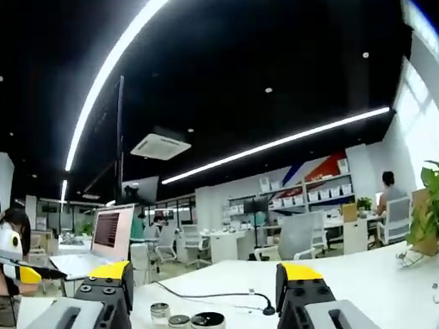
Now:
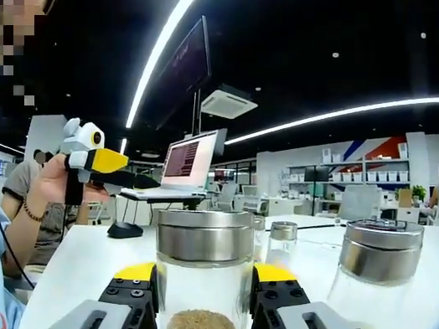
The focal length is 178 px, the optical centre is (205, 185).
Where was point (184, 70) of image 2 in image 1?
[101, 139]
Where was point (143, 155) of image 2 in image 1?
[84, 196]
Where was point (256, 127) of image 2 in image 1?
[192, 166]
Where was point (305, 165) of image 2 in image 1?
[244, 196]
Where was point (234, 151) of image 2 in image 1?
[172, 190]
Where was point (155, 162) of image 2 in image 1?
[96, 203]
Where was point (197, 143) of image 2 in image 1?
[117, 215]
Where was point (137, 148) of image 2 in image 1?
[78, 189]
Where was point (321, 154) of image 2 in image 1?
[259, 184]
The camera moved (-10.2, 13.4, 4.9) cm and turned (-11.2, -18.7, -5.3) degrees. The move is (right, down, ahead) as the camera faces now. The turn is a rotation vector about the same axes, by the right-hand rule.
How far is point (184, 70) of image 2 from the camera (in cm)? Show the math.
Match in image 1: (101, 139)
Lens distortion: too large to triangulate
Depth: about 62.7 cm
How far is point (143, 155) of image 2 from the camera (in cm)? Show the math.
Match in image 1: (84, 196)
Lens distortion: too large to triangulate
Depth: about 527.5 cm
